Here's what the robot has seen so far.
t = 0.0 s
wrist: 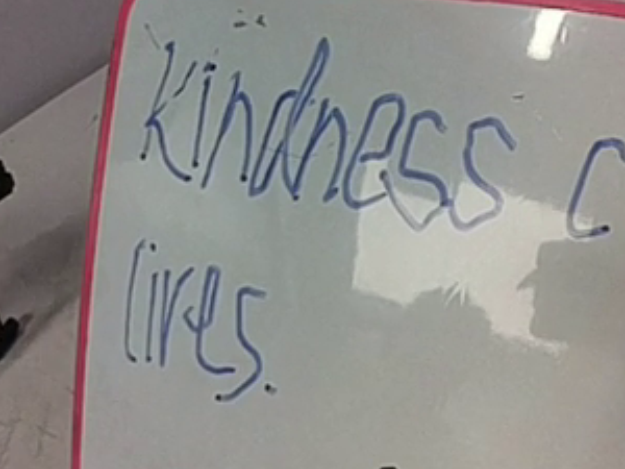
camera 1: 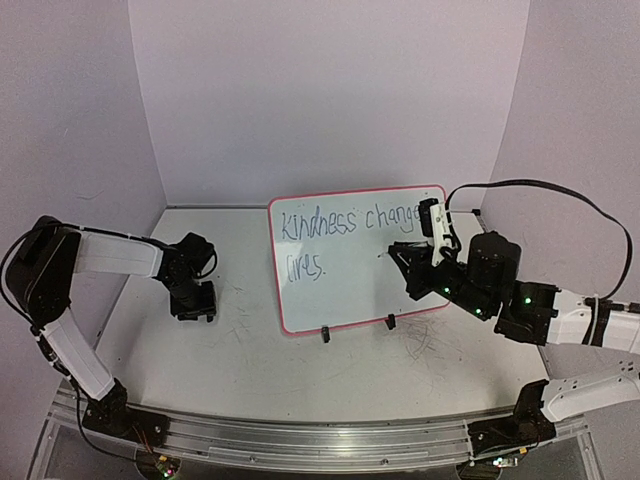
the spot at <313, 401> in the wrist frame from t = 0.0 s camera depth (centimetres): 29.4
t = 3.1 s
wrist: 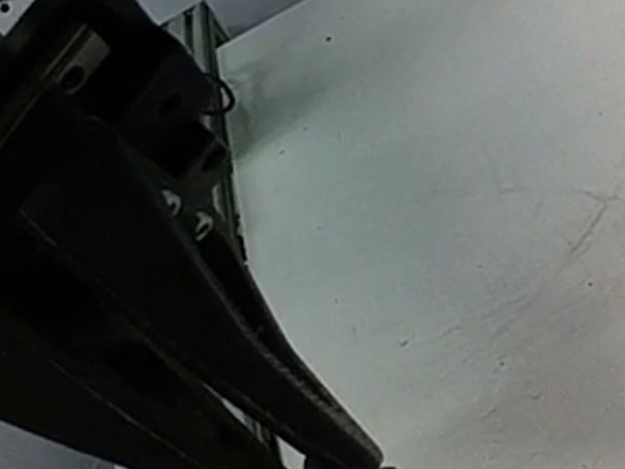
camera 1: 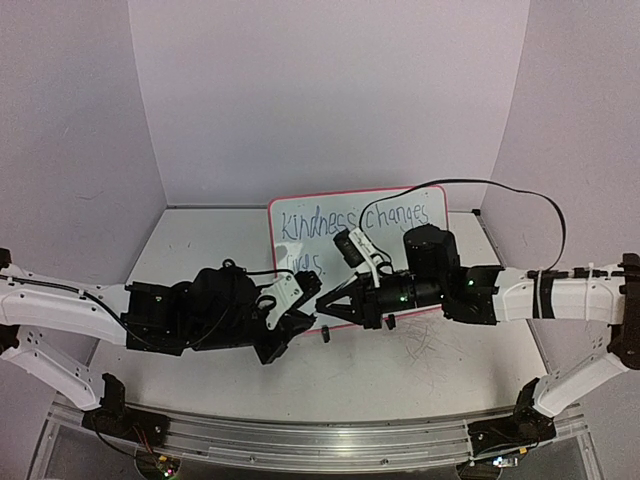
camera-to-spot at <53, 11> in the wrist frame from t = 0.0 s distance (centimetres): 79.8
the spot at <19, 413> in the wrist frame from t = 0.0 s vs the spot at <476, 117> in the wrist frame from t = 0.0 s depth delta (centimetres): 21.1
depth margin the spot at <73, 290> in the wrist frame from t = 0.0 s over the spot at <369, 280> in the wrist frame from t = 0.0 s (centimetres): 27.7
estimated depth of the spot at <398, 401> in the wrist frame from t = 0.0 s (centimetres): 27.9
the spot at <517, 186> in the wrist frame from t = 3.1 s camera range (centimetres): 40.9
